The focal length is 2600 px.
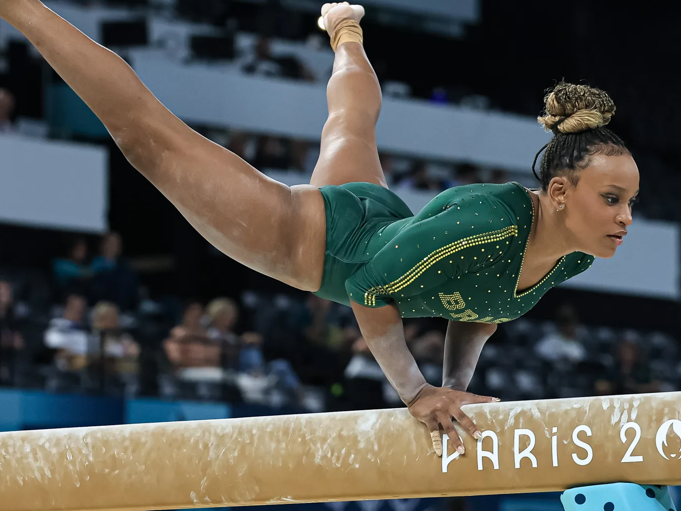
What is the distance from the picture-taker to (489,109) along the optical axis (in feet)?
91.3

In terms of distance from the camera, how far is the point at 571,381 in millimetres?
20386

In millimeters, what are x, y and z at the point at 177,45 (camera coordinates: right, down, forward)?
(-1454, -1876, 23275)

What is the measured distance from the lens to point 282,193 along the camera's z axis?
6613 mm

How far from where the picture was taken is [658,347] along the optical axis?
25.0 m

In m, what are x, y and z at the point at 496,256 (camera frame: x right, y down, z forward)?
(0.36, 0.00, 6.04)

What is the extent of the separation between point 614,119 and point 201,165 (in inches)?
932

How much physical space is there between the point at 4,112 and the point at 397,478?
15.0m

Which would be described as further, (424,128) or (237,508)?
(424,128)

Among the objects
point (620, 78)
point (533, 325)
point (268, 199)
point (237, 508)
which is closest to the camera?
point (268, 199)

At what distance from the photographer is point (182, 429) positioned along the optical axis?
625cm

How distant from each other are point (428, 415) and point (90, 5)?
17131 mm

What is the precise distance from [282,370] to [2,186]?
12.8 feet

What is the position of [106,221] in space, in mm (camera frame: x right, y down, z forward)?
(-2076, -301, 23063)

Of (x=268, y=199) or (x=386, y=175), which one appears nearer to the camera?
(x=268, y=199)

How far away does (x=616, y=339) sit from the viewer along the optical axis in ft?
80.4

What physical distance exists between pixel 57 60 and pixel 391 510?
10087 millimetres

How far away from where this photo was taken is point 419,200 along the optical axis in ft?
78.7

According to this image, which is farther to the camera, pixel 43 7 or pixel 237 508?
pixel 237 508

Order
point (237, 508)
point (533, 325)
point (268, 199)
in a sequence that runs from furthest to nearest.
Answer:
point (533, 325) > point (237, 508) > point (268, 199)

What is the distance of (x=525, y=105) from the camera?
29.8m

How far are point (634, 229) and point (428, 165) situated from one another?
237cm

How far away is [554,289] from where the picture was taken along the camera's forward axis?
28233mm
